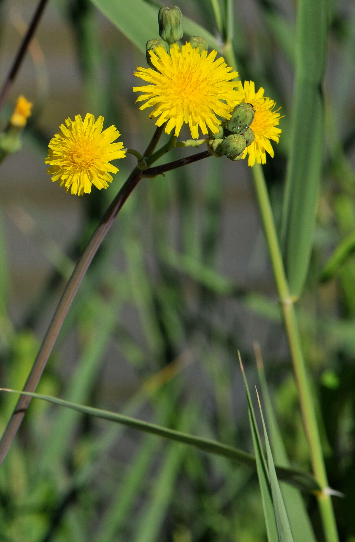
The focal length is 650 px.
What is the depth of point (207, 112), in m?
0.231
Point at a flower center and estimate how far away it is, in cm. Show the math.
Pixel: (188, 86)
Edges: (171, 94), (205, 78)
Span in pixels = √((205 − 171)² + (94 − 78)²) = 38 px
Real span ≈ 1.3 cm
Distance from the camera = focal length × real span / span in pixels = 650 × 1.3 / 38 = 22.2 cm
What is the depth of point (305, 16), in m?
0.326
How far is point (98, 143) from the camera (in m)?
0.224
